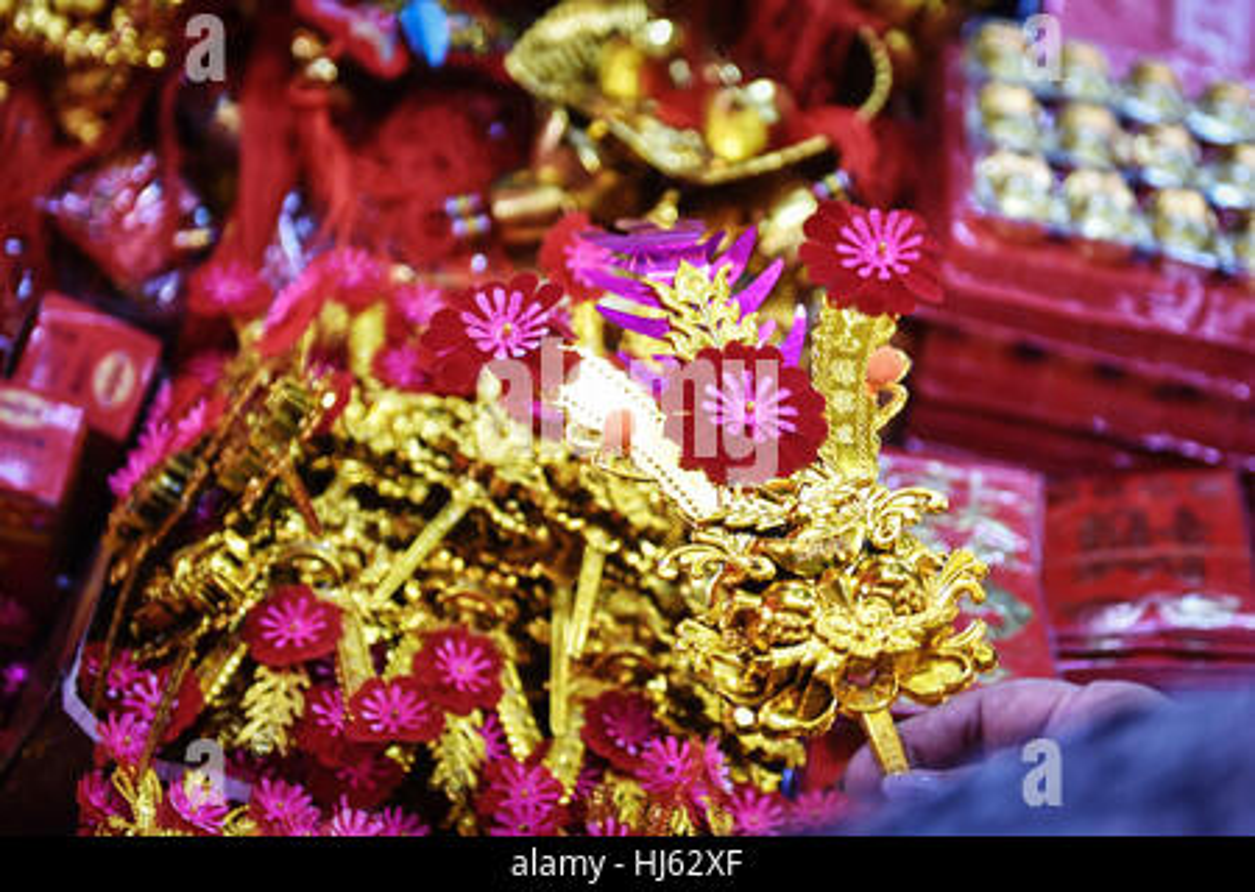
Is it the case that the spot at x=1231, y=291 is closer to the camera than the purple flower decoration located at x=665, y=263?
No

How far into the scene is the gold dragon ornament located at x=799, y=547, counting from the camera, in m?
0.526 metres

Does the spot at x=1136, y=514 lie farther from the camera than the spot at x=899, y=670?
Yes

Give the range difference of the spot at x=408, y=305 relative to the red flower ornament located at x=743, y=413. Answer in m.
0.218 metres

What distance is there between the red flower ornament located at x=743, y=413 and the purple flower decoration located at x=665, y=263, in m?
0.066 metres

dist the spot at x=1231, y=291 to the gold dragon ornament located at x=799, y=547, in m?
0.370 metres

